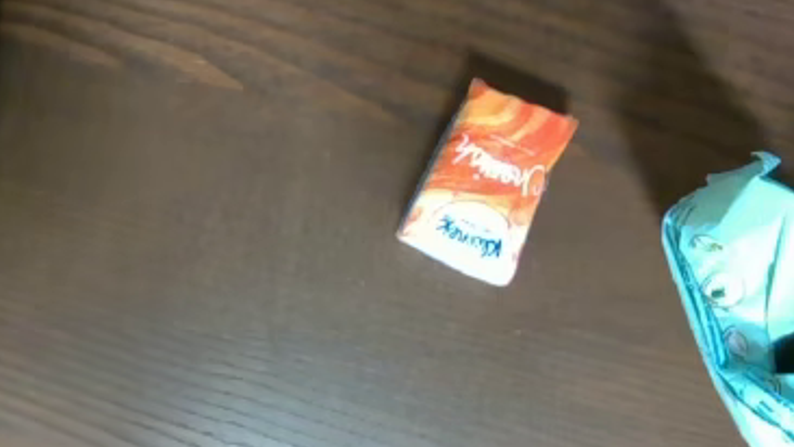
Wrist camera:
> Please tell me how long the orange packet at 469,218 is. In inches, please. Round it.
3 in.
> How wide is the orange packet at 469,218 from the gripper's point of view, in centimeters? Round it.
5 cm.
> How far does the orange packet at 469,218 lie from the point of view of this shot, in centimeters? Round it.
29 cm.
